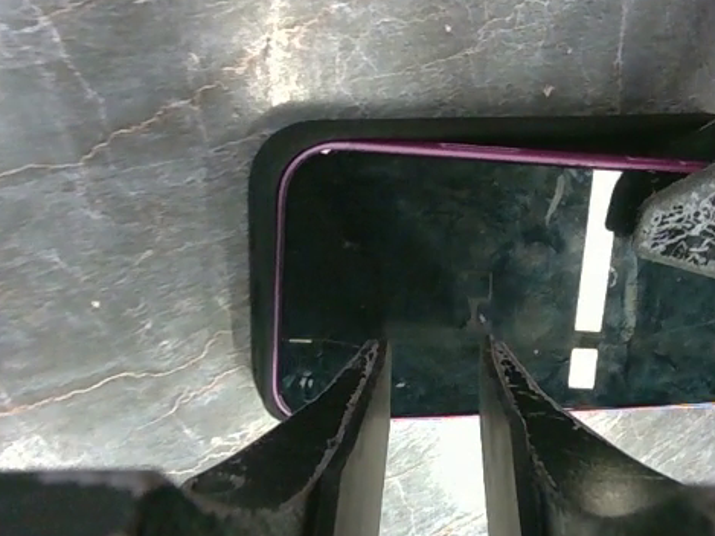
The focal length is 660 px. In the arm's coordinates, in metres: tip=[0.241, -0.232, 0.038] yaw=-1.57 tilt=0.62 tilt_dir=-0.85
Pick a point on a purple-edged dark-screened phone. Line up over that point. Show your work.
Purple-edged dark-screened phone: at (447, 245)
Spot straight below the gripper: (416, 333)
Offset right in the image ≈ 0.008 m
Offset up in the image ≈ 0.021 m
Image right, in the arm's axes = (cos(yaw), sin(yaw)) = (cos(-1.57), sin(-1.57)) = (0.001, -1.000)
Image up, in the arm's axes = (-sin(yaw), cos(yaw)) = (1.000, 0.001)
Move = offset right × image right + offset up × image up = 0.008 × (0.001, -1.000) + 0.021 × (1.000, 0.001) = (0.021, -0.008) m
Target = tip + move = (0.241, -0.232) + (0.021, -0.008) = (0.262, -0.240) m
Distance to move = √(0.021² + (-0.008)²) = 0.022 m
Lined up before the move (within 0.02 m)? 0.022 ≥ 0.02, so no
